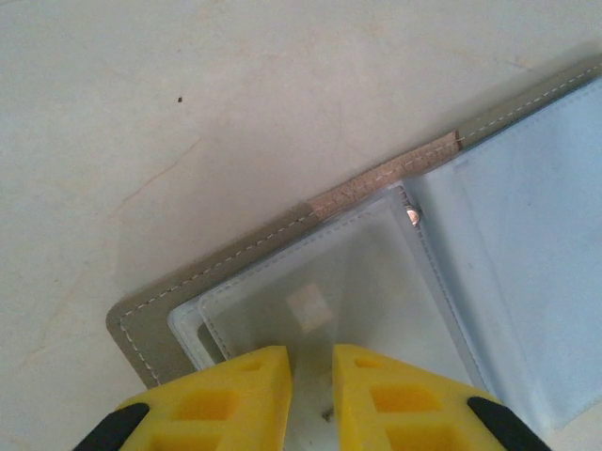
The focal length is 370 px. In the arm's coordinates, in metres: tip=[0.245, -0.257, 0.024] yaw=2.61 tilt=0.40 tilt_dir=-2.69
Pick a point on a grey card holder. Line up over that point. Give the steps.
Grey card holder: pixel (475, 287)
Going straight down, the gripper lands at: (305, 357)
Gap right in the image ≈ 0.051 m
Gap up in the image ≈ 0.014 m
Image right, in the arm's axes = (cos(yaw), sin(yaw)) = (cos(2.61), sin(2.61)) = (-0.862, 0.507)
Image up, in the arm's axes = (-sin(yaw), cos(yaw)) = (-0.507, -0.862)
Move = gap right · image right + gap up · image up = 0.051 · (-0.862, 0.507) + 0.014 · (-0.507, -0.862) = (-0.051, 0.014) m
Goal = tip + move = (0.245, -0.257) + (-0.051, 0.014) = (0.194, -0.243) m
Length of the move = √((-0.051)² + 0.014²) = 0.053 m
Lined up to begin with (within 0.02 m)? 0.053 ≥ 0.02, so no
